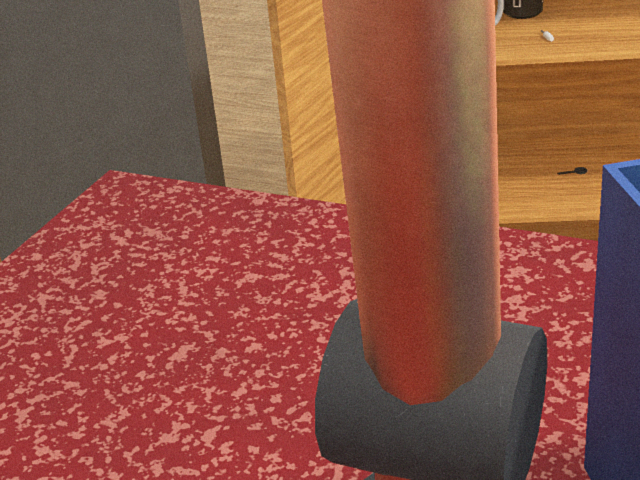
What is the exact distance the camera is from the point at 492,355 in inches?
20.92

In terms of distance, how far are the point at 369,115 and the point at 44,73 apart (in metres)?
1.557

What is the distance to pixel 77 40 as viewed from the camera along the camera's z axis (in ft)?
6.008

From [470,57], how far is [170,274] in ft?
1.797

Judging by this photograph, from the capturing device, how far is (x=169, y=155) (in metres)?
1.881

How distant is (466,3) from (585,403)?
413mm

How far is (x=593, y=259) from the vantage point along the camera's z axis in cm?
90.3

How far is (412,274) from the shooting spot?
0.485 m

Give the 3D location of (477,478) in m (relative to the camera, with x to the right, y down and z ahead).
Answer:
(0.077, 0.116, 0.532)

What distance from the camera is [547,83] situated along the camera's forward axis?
210.3cm

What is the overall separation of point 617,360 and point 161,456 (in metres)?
0.314

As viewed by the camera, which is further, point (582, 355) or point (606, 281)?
point (582, 355)

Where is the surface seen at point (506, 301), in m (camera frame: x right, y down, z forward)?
(0.147, 0.049, 0.863)

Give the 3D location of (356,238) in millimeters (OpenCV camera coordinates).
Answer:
(17, -1, 497)

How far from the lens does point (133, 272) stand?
3.094ft

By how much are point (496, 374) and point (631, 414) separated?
0.122m

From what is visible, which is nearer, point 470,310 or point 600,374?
point 470,310

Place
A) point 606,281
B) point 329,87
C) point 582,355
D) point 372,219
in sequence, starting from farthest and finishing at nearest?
point 329,87 → point 582,355 → point 606,281 → point 372,219

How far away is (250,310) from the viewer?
88.1cm

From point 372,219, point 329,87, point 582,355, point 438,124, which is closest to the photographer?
point 438,124

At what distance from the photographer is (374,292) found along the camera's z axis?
0.503 metres

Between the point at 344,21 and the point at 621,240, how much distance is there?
0.757ft

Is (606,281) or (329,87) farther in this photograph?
(329,87)
